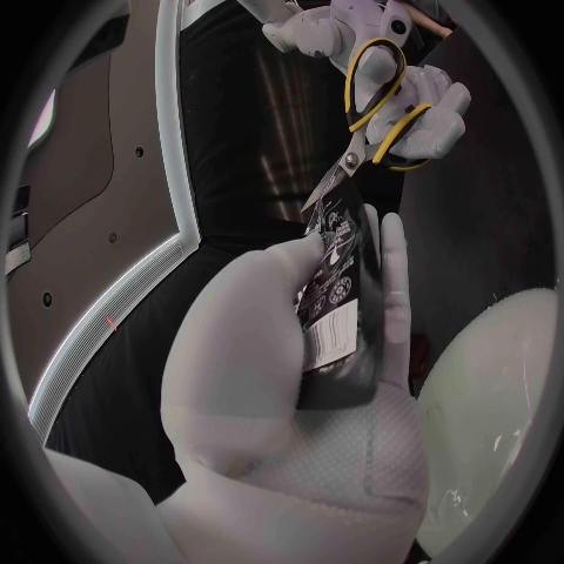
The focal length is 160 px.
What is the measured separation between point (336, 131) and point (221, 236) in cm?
116.8

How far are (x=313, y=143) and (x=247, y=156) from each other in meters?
0.455

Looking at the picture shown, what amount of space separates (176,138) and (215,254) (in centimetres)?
87.8

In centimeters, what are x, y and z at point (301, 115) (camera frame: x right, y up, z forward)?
(10.7, 77.7, 74.0)

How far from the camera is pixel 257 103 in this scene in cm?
75.4

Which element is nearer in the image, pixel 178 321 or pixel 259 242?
pixel 178 321

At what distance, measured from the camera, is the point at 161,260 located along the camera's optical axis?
1142 millimetres

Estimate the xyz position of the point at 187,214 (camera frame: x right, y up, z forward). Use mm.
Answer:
(-872, 494, 1259)

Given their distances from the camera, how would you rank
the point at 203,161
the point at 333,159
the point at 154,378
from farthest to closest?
1. the point at 203,161
2. the point at 333,159
3. the point at 154,378

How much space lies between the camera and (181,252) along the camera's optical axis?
4.331 feet

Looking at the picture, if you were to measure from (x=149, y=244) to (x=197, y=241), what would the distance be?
1.653 feet

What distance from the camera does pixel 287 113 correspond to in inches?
29.63

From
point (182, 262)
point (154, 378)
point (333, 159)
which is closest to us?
point (154, 378)

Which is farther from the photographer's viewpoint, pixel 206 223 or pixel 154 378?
pixel 206 223

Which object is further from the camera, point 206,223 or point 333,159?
point 206,223

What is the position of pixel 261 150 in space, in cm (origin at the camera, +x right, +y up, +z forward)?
(-14.3, 69.3, 91.8)

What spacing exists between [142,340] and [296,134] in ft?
4.546

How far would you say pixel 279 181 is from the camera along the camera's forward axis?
1002 mm

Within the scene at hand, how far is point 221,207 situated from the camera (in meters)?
1.244

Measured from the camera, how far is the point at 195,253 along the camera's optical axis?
1.422 meters

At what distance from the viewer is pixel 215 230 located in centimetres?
139.8

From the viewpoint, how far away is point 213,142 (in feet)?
3.136

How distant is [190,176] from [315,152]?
1.055 meters
